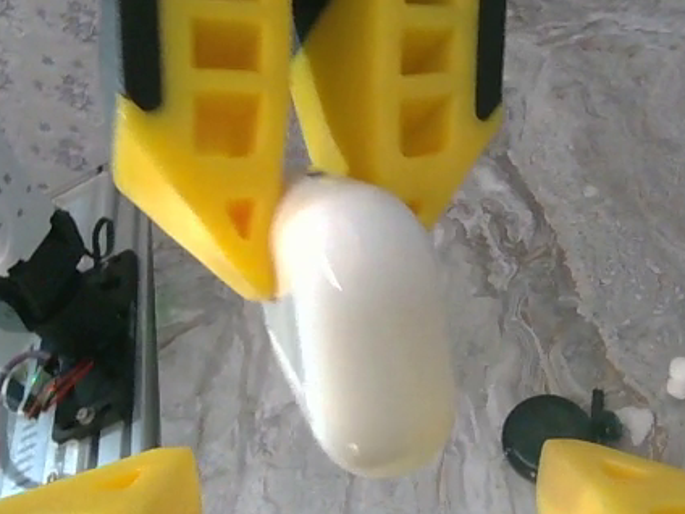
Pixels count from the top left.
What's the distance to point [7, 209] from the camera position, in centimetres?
45.8 centimetres
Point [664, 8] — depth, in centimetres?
55.0 centimetres
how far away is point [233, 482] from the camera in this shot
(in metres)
0.424 metres
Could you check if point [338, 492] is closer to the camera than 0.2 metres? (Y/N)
N
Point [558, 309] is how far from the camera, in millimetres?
403 millimetres
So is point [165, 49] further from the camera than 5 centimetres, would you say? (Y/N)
Y
